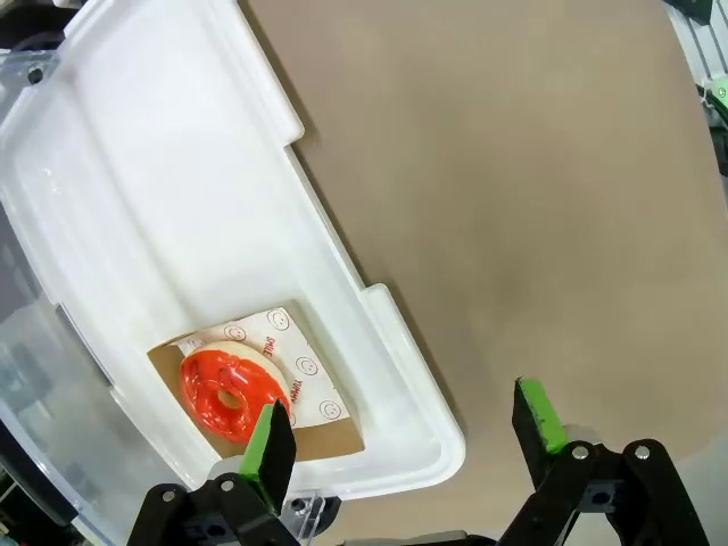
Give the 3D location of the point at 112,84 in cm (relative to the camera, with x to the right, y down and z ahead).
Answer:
(-15.6, -12.6, 21.0)

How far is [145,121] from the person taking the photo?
0.712 feet

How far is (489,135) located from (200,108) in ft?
0.520

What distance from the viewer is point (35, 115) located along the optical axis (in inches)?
8.53

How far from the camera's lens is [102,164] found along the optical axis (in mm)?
229

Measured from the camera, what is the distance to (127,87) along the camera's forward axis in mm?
210

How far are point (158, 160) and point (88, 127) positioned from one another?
6.4cm

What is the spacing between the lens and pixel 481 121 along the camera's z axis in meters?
0.187

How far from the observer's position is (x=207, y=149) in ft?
0.722

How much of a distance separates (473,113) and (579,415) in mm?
211

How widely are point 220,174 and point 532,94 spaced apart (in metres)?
0.176

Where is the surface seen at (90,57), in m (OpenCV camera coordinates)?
(-0.176, -0.148, 0.203)

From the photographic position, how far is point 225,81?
20.4cm

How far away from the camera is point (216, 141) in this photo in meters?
0.218

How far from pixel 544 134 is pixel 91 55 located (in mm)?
280

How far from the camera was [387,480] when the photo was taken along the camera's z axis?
0.957 ft

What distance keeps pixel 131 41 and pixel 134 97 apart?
0.038 metres

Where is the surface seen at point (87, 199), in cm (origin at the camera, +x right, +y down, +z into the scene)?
(-18.6, -5.7, 23.8)
